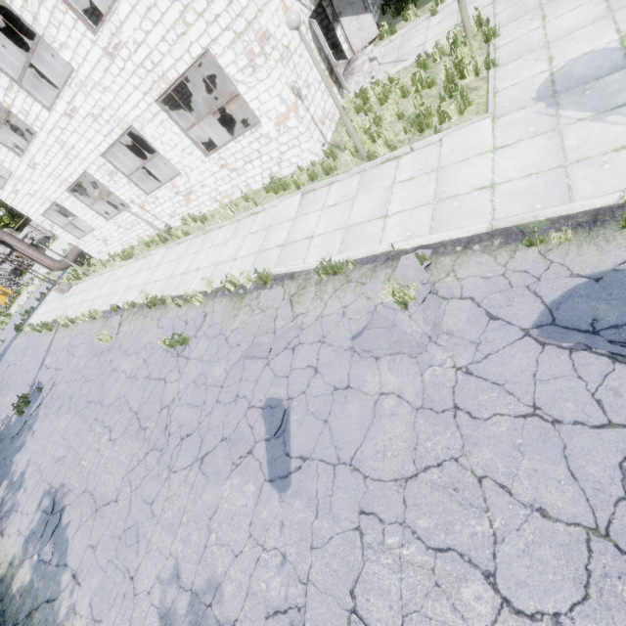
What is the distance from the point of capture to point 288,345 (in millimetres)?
6262

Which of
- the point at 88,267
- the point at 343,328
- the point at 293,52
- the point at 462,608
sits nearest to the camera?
the point at 462,608

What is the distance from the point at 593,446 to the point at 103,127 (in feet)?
50.7

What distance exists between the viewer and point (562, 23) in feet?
22.2

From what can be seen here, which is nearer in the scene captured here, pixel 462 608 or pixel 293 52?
pixel 462 608

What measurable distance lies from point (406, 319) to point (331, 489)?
274 centimetres

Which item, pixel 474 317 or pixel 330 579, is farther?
pixel 474 317

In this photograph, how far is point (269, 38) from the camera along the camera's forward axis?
841 centimetres

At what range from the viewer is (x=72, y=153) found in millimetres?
12875

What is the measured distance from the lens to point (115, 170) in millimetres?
13094

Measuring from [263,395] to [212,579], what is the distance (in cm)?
274

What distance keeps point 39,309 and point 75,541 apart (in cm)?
2505

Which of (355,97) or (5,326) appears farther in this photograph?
(5,326)

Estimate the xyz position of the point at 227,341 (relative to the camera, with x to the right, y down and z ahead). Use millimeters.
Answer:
(-2071, 698, 7574)

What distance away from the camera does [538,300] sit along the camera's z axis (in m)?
4.01

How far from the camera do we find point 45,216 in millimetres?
18172

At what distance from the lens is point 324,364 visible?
550 cm

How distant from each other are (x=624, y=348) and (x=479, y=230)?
2.54 metres

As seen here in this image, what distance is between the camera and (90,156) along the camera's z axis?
41.8 feet

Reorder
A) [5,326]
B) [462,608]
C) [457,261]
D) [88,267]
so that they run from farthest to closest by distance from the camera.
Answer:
1. [5,326]
2. [88,267]
3. [457,261]
4. [462,608]

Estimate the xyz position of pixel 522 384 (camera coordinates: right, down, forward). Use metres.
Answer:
(2.45, 0.84, 3.66)

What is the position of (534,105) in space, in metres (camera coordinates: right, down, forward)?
(4.22, -3.96, 5.96)

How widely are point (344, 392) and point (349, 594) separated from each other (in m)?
2.38
